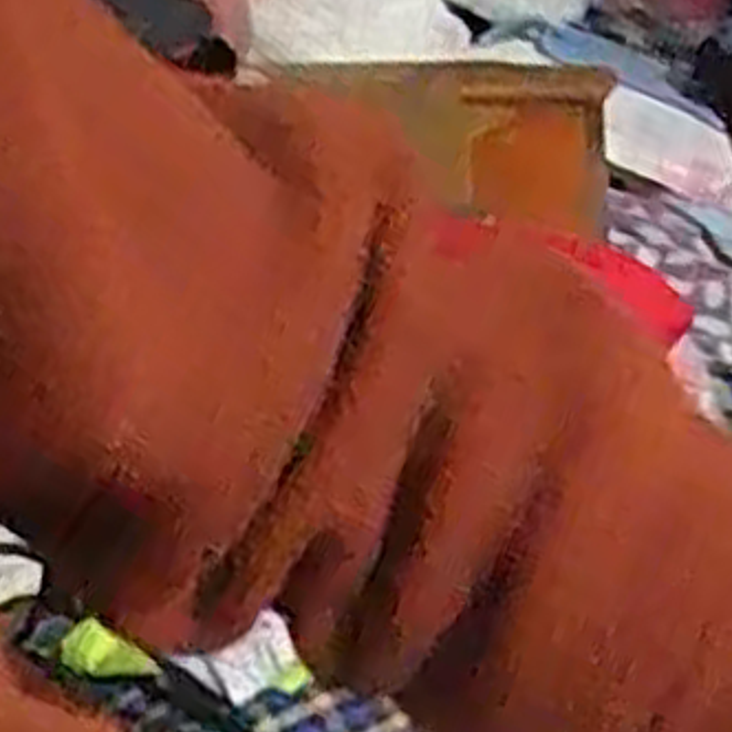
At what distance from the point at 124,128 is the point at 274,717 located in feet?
1.212

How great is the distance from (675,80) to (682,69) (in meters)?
0.012

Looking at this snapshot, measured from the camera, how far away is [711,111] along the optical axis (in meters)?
1.291

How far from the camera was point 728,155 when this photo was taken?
1.261 meters

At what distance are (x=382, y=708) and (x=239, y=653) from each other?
63 mm

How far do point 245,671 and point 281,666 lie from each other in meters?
0.014

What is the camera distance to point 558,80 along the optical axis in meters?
0.992

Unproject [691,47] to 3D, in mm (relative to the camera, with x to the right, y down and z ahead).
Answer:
(286, -280, 1296)

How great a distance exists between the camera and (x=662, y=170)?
1230 millimetres

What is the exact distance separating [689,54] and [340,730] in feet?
2.837

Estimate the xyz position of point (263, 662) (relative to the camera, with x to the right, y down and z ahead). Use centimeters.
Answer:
(-4.1, 12.0, 60.7)

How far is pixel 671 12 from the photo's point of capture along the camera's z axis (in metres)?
1.291

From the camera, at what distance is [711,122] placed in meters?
1.278

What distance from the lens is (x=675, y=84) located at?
1.321m

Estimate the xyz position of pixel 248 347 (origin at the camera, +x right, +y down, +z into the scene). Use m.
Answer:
(-0.023, -0.004, 0.298)

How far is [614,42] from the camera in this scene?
4.454ft

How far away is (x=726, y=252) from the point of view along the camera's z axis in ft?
3.908

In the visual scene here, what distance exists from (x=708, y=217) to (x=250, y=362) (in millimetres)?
941
